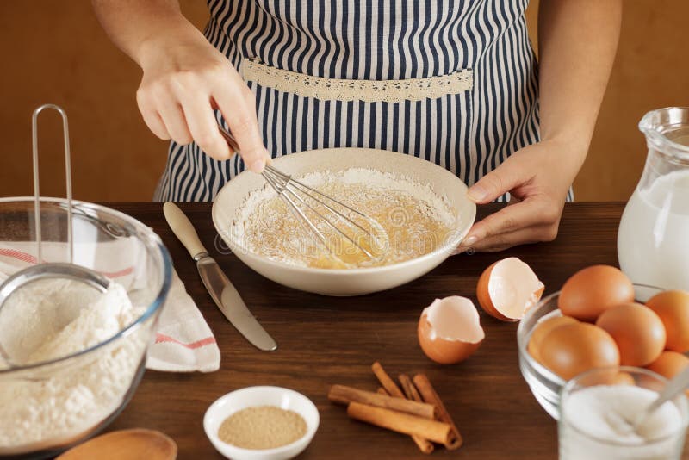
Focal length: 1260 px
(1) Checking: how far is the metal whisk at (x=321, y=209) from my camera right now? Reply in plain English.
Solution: About 115.6 cm.
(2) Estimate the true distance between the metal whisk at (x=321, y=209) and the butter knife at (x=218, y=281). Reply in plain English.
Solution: They're about 14.5 cm apart.
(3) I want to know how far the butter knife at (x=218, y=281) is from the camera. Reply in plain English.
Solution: It's roughly 105.6 cm from the lens.
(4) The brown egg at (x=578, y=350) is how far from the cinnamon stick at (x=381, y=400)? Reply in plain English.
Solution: It comes to 14.9 cm.
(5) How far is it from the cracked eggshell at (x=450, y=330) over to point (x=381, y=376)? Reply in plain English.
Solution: Roughly 7.2 cm in a straight line.
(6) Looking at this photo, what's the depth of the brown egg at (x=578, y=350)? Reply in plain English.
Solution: Maybe 85.2 cm.
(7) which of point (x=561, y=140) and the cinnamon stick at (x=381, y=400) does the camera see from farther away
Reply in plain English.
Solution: It would be point (x=561, y=140).
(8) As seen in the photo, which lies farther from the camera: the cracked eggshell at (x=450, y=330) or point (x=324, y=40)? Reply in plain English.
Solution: That's point (x=324, y=40).
